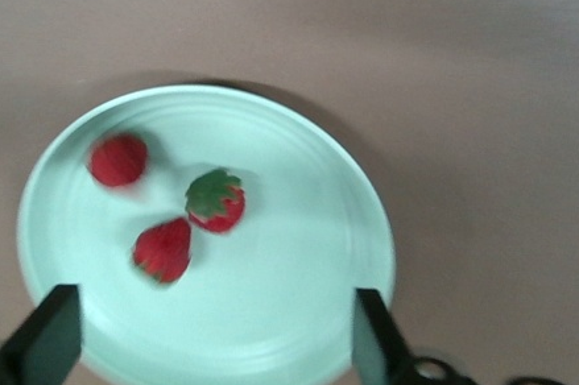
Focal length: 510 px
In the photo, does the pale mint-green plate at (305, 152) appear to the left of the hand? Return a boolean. False
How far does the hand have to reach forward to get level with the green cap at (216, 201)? 9.1 centimeters along the approach axis.
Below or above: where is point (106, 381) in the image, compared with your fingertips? Point (106, 381) appears below the fingertips in the image.
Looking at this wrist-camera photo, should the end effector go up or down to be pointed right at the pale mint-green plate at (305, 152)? In the picture, up.
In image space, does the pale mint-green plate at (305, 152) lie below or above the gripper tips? The pale mint-green plate at (305, 152) appears above the gripper tips in the camera image.
